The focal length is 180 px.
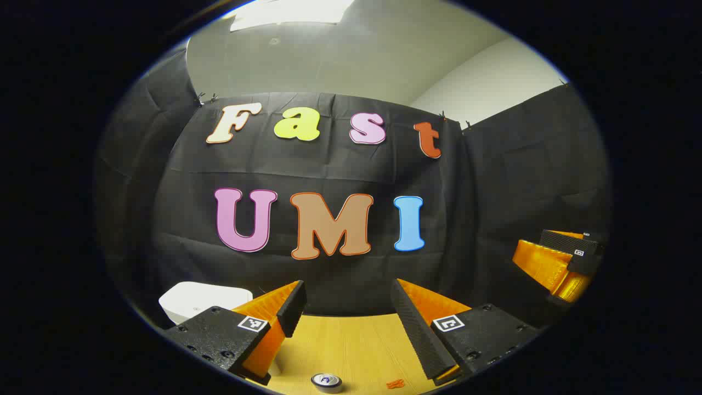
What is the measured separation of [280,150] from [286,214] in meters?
0.323

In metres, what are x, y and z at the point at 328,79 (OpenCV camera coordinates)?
(-0.275, -1.628, 1.601)

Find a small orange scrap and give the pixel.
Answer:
(395, 383)

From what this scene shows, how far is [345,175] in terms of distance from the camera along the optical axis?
72.7 centimetres

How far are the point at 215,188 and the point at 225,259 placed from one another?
35.8cm

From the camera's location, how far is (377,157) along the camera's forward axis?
760mm

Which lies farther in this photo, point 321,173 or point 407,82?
point 407,82

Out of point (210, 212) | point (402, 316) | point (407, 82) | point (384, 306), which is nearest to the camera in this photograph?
point (402, 316)

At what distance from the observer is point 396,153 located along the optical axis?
2.531ft

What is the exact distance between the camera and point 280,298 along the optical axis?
0.111 meters

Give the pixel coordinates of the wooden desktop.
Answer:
(356, 346)

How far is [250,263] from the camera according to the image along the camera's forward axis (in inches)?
23.16

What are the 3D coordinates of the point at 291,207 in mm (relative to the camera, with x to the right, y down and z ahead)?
(-237, 35, 660)

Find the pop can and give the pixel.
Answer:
[327, 380]

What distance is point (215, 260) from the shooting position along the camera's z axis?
0.543m

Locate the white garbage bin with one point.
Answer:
(201, 298)

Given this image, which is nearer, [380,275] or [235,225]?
[235,225]

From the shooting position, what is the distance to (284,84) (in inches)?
62.86

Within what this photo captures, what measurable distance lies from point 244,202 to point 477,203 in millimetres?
1097

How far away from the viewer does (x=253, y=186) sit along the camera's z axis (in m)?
0.647

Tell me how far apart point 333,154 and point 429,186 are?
1.553 ft
